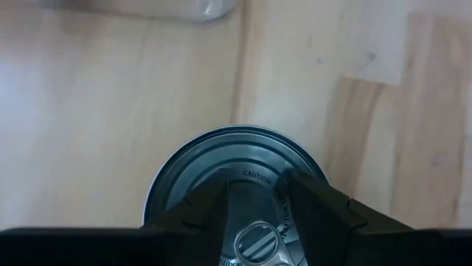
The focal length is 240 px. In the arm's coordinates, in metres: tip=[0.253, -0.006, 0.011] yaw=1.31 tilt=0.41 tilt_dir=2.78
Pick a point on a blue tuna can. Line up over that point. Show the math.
Blue tuna can: at (235, 184)
Where the gripper would land: (259, 175)
Error right in the picture: about -0.012 m
Error up in the picture: about -0.003 m
Picture right, in the arm's axes = (cos(yaw), sin(yaw)) = (cos(1.31), sin(1.31)) = (0.258, 0.966)
Picture up, in the arm's axes = (-sin(yaw), cos(yaw)) = (-0.966, 0.258)
Move = error right * picture right + error up * picture up = -0.012 * (0.258, 0.966) + (-0.003) * (-0.966, 0.258) = (0.000, -0.012) m
Goal = tip + move = (0.253, -0.006) + (0.000, -0.012) = (0.253, -0.018) m
Length of the move = sqrt(0.000^2 + (-0.012)^2) = 0.012 m
Lined up already (within 0.02 m)? 0.012 < 0.02, so yes
